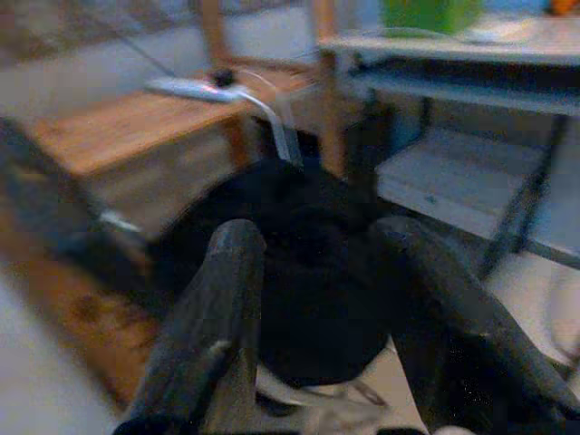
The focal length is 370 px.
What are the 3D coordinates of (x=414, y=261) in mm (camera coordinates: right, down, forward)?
(26, 10, 75)

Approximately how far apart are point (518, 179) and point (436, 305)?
1.016 metres

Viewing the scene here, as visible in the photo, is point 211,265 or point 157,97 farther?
point 157,97

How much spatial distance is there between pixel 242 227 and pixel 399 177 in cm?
96.8

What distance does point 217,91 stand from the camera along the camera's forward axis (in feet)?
2.538

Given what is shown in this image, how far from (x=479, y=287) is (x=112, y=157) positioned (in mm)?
658

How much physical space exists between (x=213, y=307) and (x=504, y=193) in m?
0.988

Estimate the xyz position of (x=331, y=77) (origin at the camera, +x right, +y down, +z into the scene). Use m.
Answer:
(0.091, -0.302, 0.818)

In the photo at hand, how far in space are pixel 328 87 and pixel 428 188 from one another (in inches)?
14.58

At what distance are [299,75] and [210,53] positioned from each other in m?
0.368

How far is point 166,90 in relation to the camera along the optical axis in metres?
0.888

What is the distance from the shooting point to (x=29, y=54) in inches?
33.72

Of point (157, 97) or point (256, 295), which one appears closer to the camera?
point (256, 295)

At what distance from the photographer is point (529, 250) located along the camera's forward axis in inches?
42.91

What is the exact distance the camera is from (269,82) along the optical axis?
2.730 feet

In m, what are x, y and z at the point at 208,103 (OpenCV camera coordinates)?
(-0.174, -0.234, 0.785)

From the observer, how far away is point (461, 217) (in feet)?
2.922

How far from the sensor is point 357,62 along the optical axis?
78.1cm

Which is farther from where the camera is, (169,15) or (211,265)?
(169,15)

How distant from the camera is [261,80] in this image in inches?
33.70

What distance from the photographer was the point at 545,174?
0.947m
